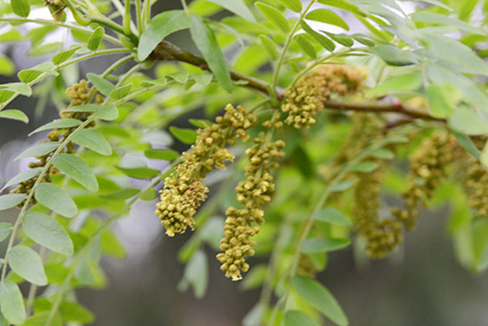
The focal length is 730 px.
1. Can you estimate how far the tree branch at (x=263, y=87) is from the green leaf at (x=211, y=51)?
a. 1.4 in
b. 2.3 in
a.
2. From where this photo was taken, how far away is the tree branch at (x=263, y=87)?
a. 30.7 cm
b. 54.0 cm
a.
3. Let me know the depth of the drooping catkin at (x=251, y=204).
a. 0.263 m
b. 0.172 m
a.
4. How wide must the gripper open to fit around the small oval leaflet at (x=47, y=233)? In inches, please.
0.4 in.
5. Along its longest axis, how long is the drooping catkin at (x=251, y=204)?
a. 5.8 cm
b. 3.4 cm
a.
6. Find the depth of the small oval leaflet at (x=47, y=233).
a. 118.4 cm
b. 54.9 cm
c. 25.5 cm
c.
